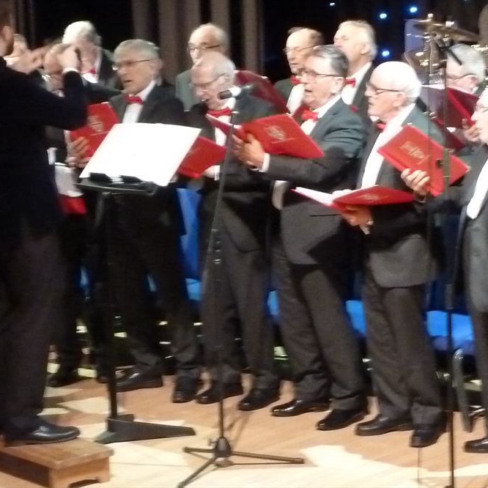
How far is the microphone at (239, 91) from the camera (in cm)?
407.8
